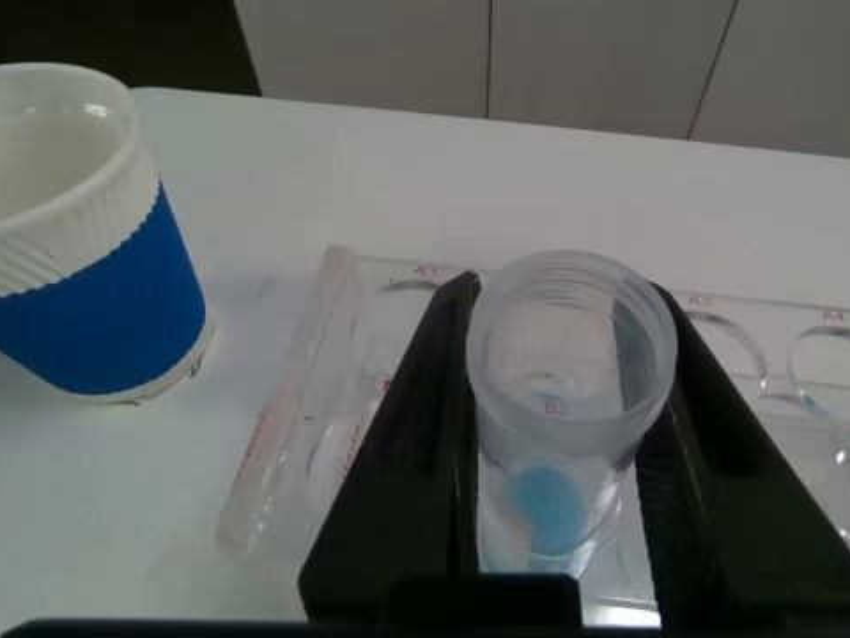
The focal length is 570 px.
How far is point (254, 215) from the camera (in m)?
0.260
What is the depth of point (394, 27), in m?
0.932
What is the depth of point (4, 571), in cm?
16.8
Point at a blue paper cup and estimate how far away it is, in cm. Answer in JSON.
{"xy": [59, 231], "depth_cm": 13.9}
